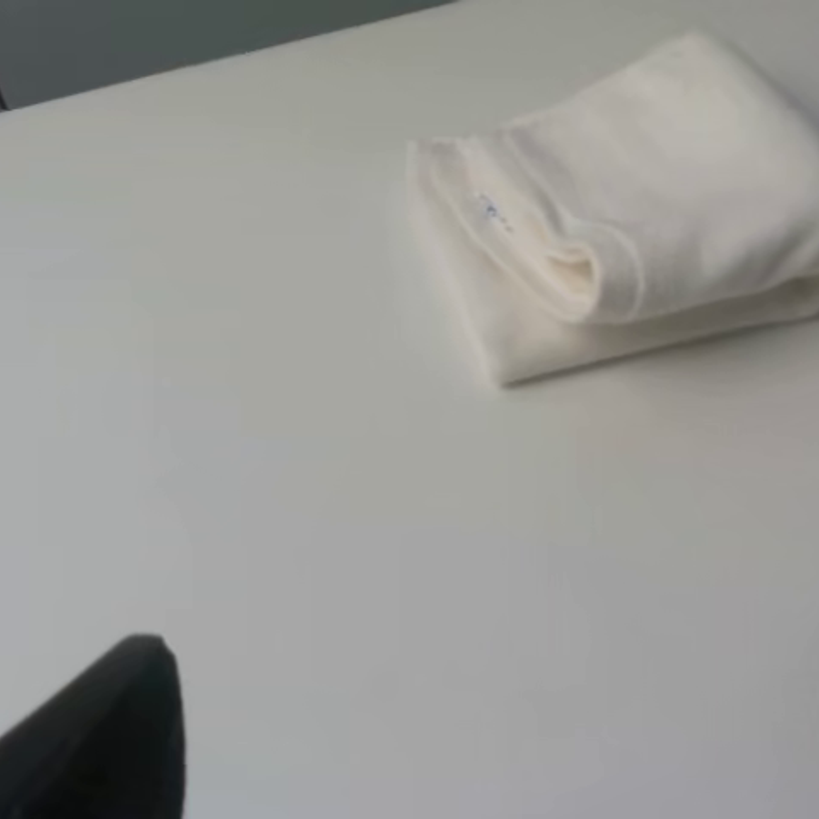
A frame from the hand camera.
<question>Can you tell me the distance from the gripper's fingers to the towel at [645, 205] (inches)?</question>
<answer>The towel is 16.0 inches away.</answer>
